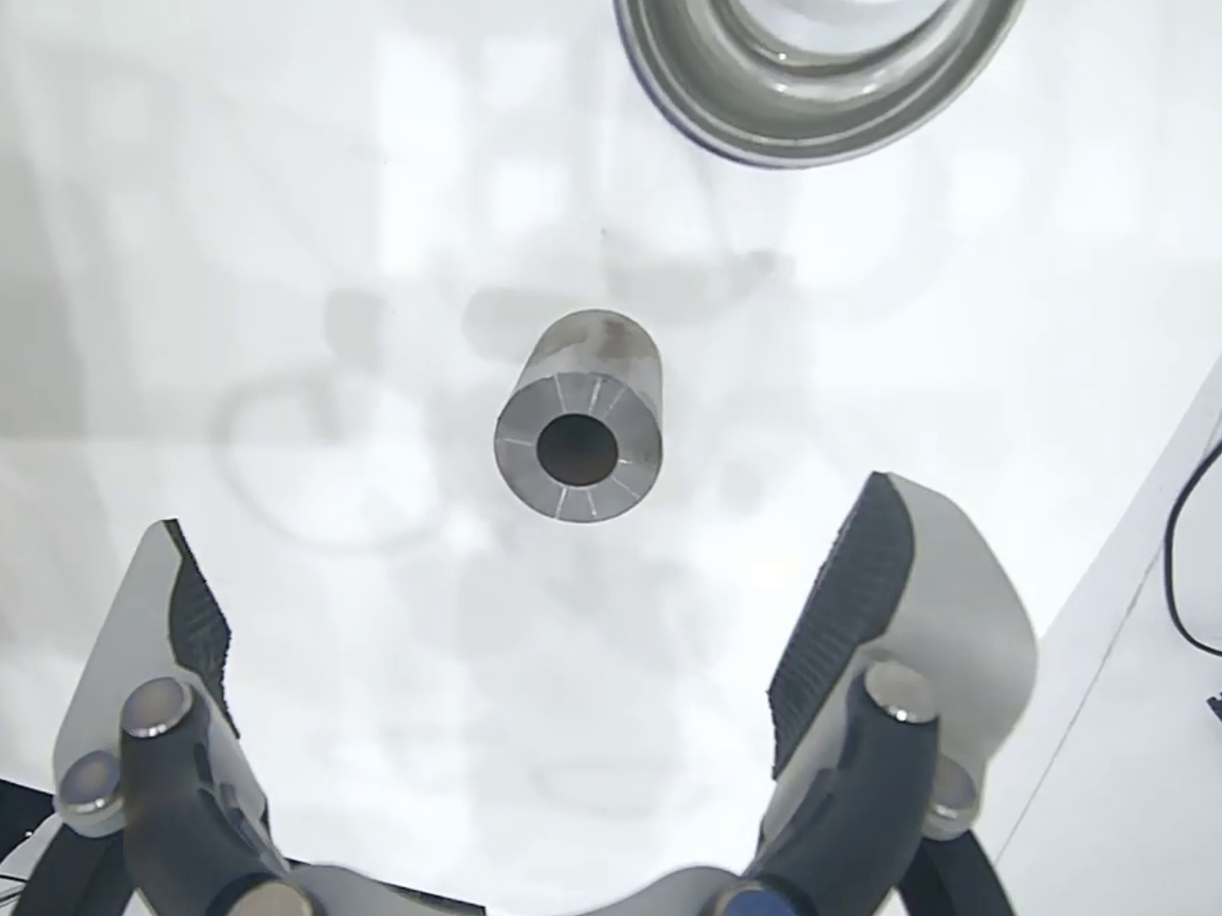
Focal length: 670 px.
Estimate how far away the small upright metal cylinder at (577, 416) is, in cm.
15.0
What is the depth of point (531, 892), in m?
0.342
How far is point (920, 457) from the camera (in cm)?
18.7
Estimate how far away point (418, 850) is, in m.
0.340
